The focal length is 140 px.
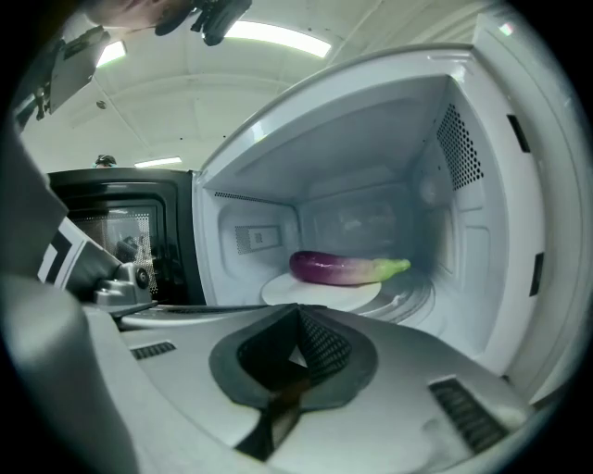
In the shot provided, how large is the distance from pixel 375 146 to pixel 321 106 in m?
0.086

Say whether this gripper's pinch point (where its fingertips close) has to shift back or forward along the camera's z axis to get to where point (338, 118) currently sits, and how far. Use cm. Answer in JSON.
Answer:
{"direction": "back", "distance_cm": 2.5}

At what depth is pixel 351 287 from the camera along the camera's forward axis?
152 millimetres

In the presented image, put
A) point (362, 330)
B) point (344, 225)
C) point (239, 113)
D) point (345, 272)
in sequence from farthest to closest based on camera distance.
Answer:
point (239, 113) > point (344, 225) > point (345, 272) > point (362, 330)

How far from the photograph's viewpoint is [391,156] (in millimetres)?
146

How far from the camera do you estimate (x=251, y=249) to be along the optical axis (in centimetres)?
26.9

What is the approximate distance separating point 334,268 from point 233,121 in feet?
11.856

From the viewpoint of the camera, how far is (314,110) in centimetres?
7.7

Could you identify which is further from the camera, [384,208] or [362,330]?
[384,208]

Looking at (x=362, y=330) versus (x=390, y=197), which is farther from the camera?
(x=390, y=197)

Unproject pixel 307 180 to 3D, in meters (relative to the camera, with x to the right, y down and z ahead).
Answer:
(0.017, -0.091, 0.227)

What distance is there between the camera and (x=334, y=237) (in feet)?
1.120

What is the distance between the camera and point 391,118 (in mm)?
78

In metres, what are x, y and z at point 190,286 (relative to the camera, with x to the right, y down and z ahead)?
(-0.145, 0.072, 0.156)

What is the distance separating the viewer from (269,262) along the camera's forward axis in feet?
0.959

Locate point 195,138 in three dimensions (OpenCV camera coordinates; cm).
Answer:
(-246.5, -230.1, 252.8)

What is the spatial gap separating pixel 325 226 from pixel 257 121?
0.280 m

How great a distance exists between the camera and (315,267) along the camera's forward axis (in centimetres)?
17.7

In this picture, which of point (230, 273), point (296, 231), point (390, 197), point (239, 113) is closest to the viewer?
point (230, 273)

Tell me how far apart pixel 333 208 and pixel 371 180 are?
0.110 m

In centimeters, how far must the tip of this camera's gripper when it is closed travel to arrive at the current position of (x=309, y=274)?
7.9

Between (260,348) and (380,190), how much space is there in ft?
1.015

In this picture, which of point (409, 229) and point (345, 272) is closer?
point (345, 272)

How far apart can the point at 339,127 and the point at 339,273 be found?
0.487 feet

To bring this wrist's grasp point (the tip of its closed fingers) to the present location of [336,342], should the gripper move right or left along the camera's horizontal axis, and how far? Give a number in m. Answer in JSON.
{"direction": "right", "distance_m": 0.029}

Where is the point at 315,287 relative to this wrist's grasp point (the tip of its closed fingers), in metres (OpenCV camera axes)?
(0.029, 0.014, 0.059)

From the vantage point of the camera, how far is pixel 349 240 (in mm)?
319
